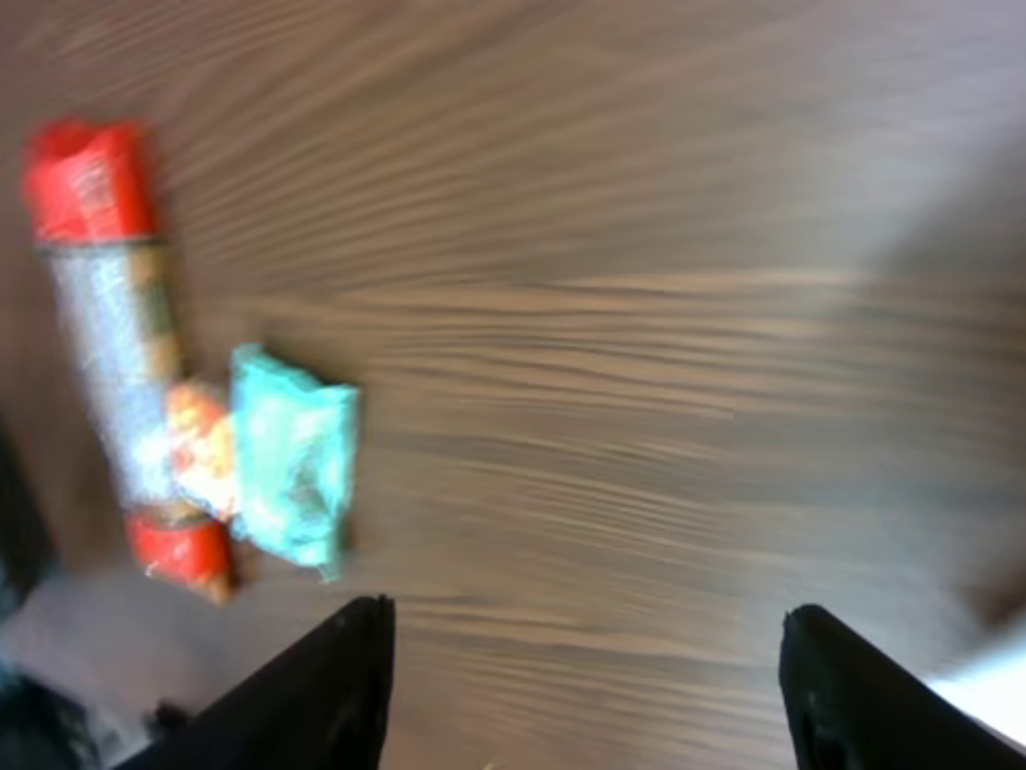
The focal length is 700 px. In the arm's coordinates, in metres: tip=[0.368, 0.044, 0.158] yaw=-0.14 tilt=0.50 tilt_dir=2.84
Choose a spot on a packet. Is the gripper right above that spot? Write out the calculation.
Packet: at (293, 413)
Going straight down, the gripper lands at: (830, 336)
Gap right in the image: about -0.257 m
Gap up in the image: about -0.074 m
Image right, in the arm's axes = (cos(yaw), sin(yaw)) = (cos(-0.14), sin(-0.14)) = (0.990, -0.140)
Image up, in the arm's axes = (-sin(yaw), cos(yaw)) = (0.140, 0.990)
Move = gap right * image right + gap up * image up = -0.257 * (0.990, -0.140) + (-0.074) * (0.140, 0.990) = (-0.265, -0.037) m
New position = tip + move = (0.368, 0.044) + (-0.265, -0.037) = (0.103, 0.007) m
Distance to move = sqrt((-0.265)^2 + (-0.037)^2) = 0.268 m
Lined up (within 0.02 m)? 0.268 >= 0.02, so no
